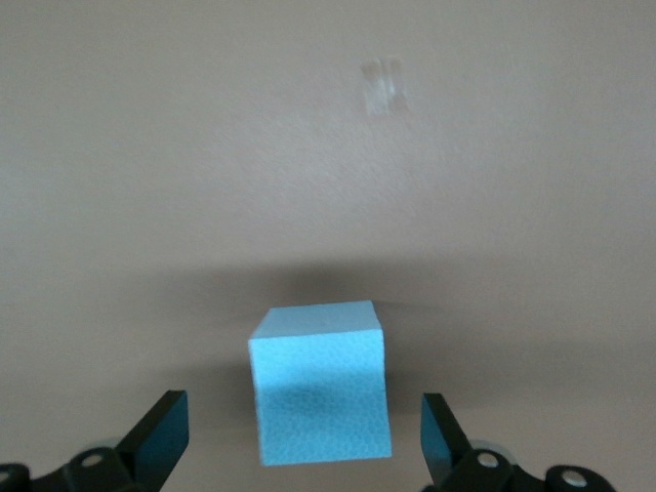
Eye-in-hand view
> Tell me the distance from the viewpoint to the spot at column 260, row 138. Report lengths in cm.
Roughly 21.2 cm
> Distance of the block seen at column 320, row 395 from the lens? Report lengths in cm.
Roughly 16.4 cm
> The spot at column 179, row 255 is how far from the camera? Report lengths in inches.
Roughly 8.7 in
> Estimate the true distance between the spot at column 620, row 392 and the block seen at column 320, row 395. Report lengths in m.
Roughly 0.186 m
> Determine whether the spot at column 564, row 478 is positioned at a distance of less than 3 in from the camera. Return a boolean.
False
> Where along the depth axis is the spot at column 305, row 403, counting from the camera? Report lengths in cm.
Roughly 16.4 cm
